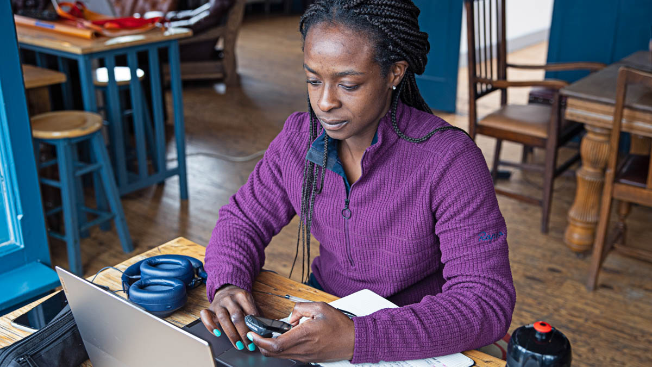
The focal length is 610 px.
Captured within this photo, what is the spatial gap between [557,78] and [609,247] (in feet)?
6.32

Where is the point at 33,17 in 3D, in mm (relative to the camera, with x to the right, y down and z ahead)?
(-1539, -876, 3215)

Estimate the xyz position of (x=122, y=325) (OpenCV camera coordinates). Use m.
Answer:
(-0.28, 0.19, 0.83)

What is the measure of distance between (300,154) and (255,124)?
3424mm

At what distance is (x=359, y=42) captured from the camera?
3.46 ft

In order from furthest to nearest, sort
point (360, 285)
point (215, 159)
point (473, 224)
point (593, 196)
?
1. point (215, 159)
2. point (593, 196)
3. point (360, 285)
4. point (473, 224)

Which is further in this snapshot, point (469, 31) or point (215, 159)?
point (215, 159)

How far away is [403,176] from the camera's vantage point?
1165 millimetres

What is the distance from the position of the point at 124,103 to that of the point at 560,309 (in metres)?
3.13

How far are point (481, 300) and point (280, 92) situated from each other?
460 centimetres

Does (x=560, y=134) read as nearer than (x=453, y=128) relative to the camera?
No

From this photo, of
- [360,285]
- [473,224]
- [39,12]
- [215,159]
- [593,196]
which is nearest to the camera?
[473,224]

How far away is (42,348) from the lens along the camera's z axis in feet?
3.17

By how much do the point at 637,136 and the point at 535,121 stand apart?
637 millimetres

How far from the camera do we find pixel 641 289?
2.59 meters

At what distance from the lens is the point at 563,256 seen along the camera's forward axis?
2.85 metres

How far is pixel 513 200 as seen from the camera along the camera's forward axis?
11.2ft

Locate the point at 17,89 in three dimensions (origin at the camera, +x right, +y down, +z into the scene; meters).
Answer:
(-0.73, -0.22, 1.45)

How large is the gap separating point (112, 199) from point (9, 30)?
1.39m

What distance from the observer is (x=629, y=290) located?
2586mm

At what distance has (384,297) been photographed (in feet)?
4.20

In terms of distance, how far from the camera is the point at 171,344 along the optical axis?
756 millimetres

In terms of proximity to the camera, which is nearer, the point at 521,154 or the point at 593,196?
the point at 593,196
